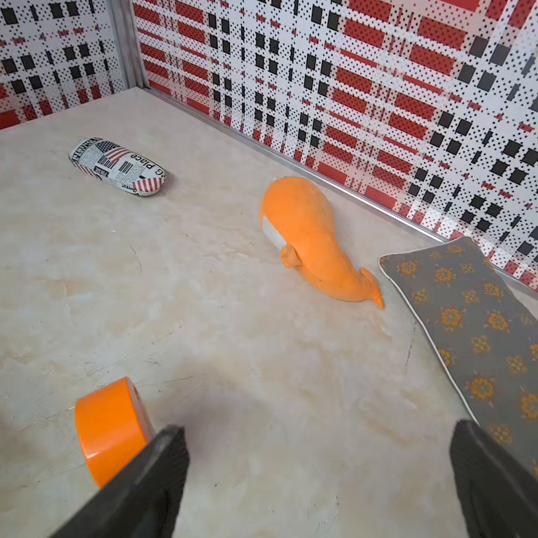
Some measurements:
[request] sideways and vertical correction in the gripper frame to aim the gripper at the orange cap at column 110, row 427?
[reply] left by 5.1 inches, down by 3.5 inches
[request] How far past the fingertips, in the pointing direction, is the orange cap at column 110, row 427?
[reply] ~3.0 inches
